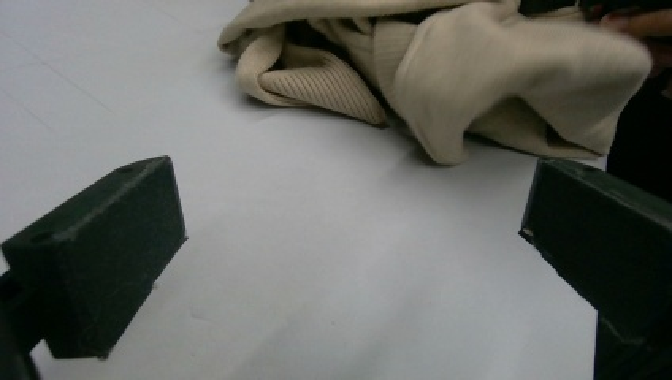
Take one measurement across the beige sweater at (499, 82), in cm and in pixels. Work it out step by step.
True size ≈ 23.7 cm
Opposite edges: (238, 82), (641, 82)
Size in the image = 641 - 238 = 403 px
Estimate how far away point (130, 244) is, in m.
0.068
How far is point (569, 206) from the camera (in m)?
0.072
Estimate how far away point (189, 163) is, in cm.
18.1
